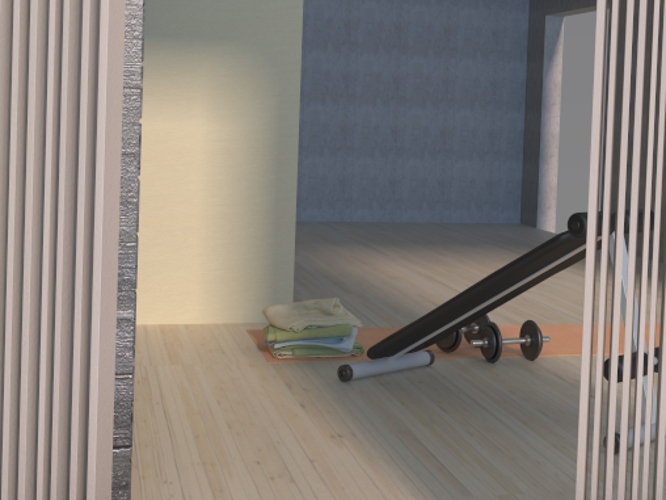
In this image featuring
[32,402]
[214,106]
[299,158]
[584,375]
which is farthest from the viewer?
[299,158]

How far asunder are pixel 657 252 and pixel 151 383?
8.52 ft

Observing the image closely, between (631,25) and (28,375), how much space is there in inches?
51.8

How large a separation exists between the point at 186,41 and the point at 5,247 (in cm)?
360

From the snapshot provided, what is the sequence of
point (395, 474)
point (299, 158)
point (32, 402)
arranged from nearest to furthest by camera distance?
point (32, 402) → point (395, 474) → point (299, 158)

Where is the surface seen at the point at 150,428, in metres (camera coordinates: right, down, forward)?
(-0.59, 0.57, 3.89)

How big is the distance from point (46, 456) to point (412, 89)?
9.35 metres

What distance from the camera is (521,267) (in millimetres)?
3994

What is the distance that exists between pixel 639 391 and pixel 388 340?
216 centimetres

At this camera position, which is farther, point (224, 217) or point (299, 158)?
point (299, 158)

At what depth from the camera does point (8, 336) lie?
210 centimetres

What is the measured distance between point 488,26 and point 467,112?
0.87m

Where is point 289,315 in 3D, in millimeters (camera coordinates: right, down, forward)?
(-186, 281, 5114)

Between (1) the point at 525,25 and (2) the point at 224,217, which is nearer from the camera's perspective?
(2) the point at 224,217

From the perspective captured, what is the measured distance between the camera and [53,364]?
2.15 meters

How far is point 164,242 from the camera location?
5.67 m

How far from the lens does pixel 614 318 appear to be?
7.66 feet

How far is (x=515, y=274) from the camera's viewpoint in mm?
4062

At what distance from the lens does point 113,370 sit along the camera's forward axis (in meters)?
2.19

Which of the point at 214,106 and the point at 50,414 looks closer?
the point at 50,414

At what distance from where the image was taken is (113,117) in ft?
6.92

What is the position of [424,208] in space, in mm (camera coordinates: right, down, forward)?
(895, -411, 11380)

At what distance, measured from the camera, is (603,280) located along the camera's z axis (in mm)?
2317
